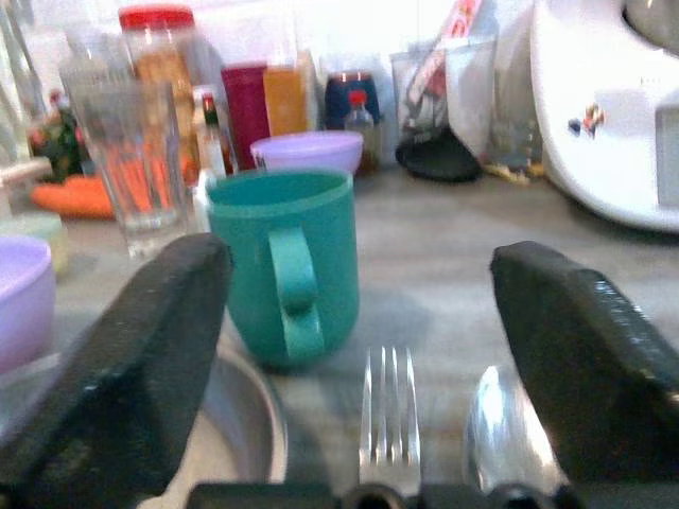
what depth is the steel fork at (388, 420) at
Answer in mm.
I'd say 179 mm.

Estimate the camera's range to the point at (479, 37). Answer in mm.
I'd estimate 521 mm.

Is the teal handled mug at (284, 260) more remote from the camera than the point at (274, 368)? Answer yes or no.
no

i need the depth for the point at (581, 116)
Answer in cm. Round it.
The camera is 34 cm from the point at (581, 116).

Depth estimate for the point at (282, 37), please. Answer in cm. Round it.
Roughly 65 cm from the viewpoint.

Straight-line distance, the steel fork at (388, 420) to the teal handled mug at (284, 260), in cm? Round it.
Approximately 8 cm.

